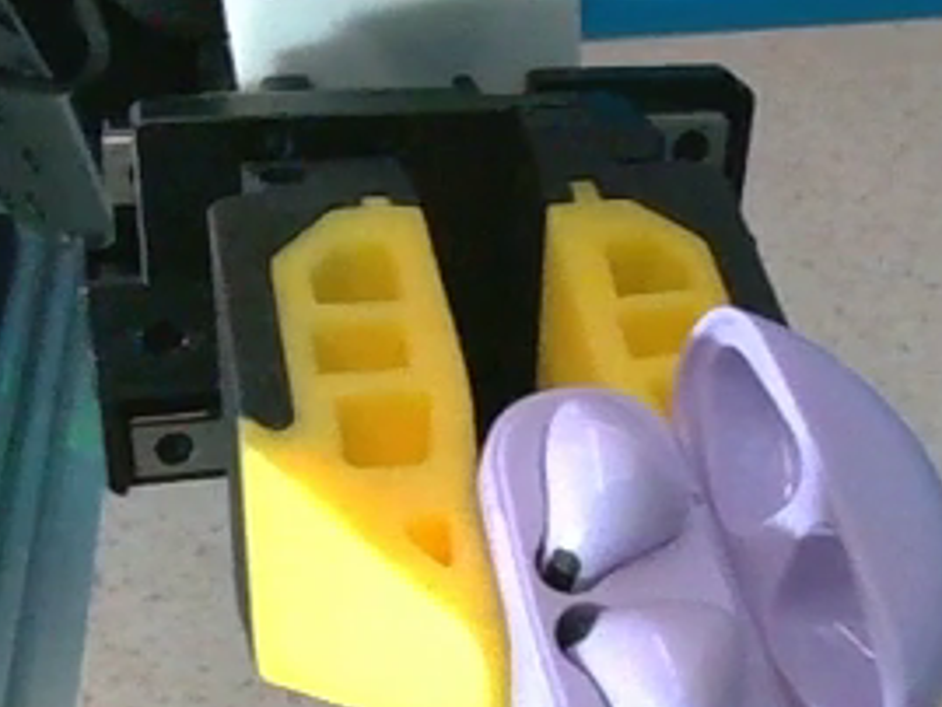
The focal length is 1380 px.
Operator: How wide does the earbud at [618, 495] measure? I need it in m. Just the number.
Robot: 0.014
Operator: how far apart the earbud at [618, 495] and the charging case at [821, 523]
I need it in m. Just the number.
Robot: 0.019
